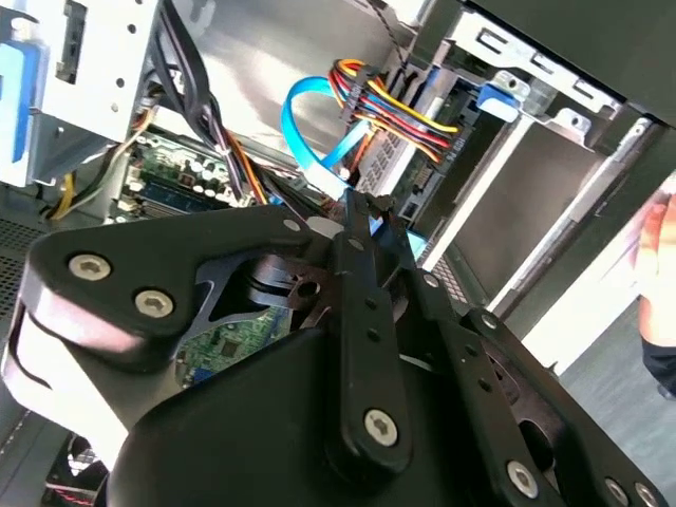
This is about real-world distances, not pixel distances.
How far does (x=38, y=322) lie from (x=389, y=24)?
0.990 ft

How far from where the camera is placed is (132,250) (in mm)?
78

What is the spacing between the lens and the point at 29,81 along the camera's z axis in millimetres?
153

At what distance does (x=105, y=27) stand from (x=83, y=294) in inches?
5.09

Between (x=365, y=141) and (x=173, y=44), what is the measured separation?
0.124m

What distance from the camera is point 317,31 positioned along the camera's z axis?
0.987 feet

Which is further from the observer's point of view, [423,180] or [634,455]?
[634,455]

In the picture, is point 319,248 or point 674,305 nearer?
point 319,248

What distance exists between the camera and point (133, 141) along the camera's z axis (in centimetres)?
30.5

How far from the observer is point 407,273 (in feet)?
0.408

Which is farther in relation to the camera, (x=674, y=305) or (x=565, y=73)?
(x=674, y=305)

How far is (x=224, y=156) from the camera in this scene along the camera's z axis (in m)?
0.267

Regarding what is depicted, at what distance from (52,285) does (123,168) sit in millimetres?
301

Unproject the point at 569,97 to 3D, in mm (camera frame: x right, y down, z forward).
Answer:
(101, -66, 179)

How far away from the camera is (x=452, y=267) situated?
307mm

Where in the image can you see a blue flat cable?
(289,124)

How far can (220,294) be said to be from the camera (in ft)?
0.319

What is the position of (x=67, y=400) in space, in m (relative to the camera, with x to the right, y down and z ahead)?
(-0.046, 0.025, 0.070)
